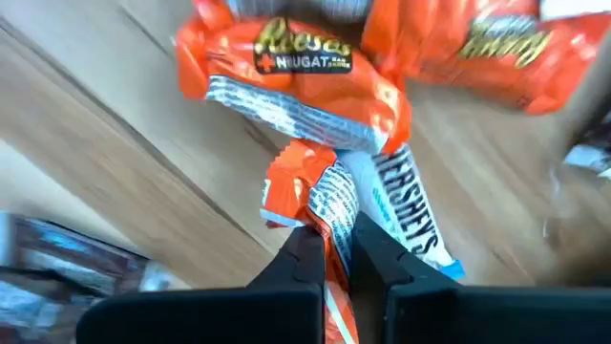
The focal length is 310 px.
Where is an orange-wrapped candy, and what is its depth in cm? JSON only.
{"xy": [268, 66], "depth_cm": 9.4}
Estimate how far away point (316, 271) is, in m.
0.064
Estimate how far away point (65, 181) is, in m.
0.132
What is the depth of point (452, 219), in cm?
14.4
